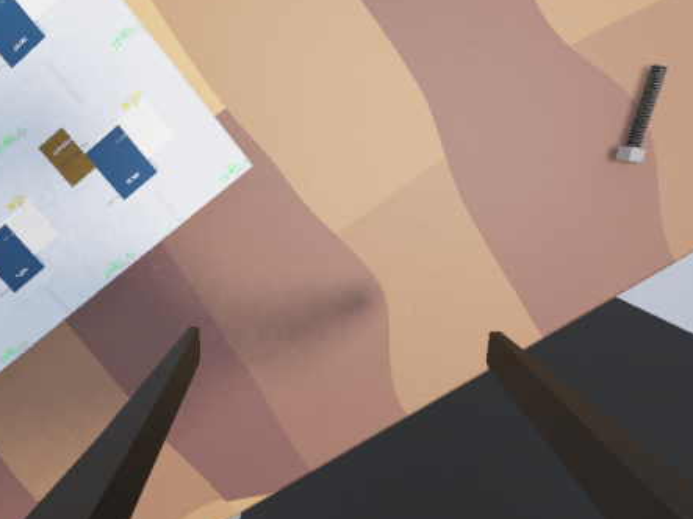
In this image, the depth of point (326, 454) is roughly 25 cm.
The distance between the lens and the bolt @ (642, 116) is 23 cm.
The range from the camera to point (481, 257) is 24 cm.
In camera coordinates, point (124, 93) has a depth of 21 cm.
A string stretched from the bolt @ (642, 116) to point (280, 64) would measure 14 cm.
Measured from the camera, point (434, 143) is 23 cm away.
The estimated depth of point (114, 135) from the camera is 21 cm.
